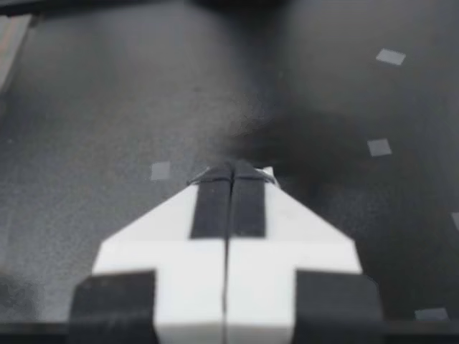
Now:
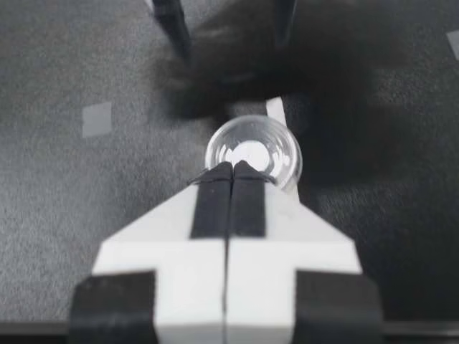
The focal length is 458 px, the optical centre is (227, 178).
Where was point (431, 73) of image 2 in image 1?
[357, 159]
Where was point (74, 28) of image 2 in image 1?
[150, 118]
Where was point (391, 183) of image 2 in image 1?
[330, 214]
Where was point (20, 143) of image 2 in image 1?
[111, 180]
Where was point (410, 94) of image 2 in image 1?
[345, 169]
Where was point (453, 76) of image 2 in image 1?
[369, 162]
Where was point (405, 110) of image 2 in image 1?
[341, 177]
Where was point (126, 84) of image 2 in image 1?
[180, 152]
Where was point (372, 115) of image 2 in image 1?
[323, 179]
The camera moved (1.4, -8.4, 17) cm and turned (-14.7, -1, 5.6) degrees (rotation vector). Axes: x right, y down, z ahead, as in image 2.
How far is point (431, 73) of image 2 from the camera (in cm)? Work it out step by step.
Same point in image 1: (357, 159)
Lens distortion: small
Corrected for the turn = (357, 159) rotated by (14.7, 1, -5.6) degrees = (364, 23)
Shift in x = 364 − 431 = -67 px
Pixels from centre = 364 − 227 = 137 px
Depth = (focal length × move right − pixels from centre × move ahead) / shift = (458 × 1.4 − 137 × 17) / (-67) = (641.2 − 2329) / (-67) = -1687.8 / (-67) = 25.2 cm
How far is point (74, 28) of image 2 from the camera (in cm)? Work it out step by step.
Same point in image 1: (150, 118)
Lens distortion: small
Corrected for the turn = (150, 118) rotated by (14.7, 1, -5.6) degrees = (141, 0)
Shift in x = 141 − 74 = 67 px
Pixels from centre = 141 − 227 = -86 px
Depth = (focal length × move right − pixels from centre × move ahead) / shift = (458 × 1.4 − (-86) × 17) / 67 = (641.2 − (-1462)) / 67 = 2103.2 / 67 = 31.4 cm
